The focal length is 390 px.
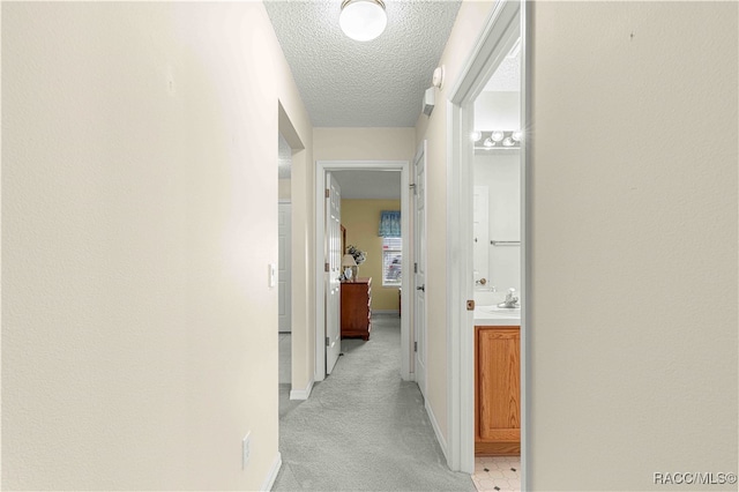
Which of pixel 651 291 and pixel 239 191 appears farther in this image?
pixel 239 191

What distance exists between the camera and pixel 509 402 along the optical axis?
2.24m

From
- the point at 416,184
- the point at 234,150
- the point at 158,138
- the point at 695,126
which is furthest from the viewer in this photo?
the point at 416,184

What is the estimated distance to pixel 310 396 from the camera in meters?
3.25

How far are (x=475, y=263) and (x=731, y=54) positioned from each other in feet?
7.93

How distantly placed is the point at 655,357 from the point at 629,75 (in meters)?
0.50

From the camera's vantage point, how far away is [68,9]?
0.67 meters

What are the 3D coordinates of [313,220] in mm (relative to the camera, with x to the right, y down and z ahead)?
(-516, -240, 3613)

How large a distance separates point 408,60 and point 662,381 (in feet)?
7.43

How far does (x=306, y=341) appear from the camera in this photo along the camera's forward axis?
3291 mm

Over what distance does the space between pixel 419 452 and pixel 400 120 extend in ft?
8.55

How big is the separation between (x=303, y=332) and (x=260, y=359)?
141 cm

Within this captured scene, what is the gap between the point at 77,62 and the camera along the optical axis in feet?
2.27

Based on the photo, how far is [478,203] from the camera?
113 inches

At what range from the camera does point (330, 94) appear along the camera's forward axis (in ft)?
9.59

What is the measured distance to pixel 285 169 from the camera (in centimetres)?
559

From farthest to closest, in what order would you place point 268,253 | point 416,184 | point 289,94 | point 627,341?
point 416,184 → point 289,94 → point 268,253 → point 627,341

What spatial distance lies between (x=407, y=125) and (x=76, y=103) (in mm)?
3170

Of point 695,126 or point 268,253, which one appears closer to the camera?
point 695,126

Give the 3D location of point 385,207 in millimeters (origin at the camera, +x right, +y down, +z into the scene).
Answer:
(314, -780, 7902)

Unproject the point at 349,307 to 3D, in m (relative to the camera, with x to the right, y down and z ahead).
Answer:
(-0.29, 0.87, 5.54)

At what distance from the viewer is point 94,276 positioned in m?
0.72

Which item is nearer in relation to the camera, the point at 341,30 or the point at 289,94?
the point at 341,30
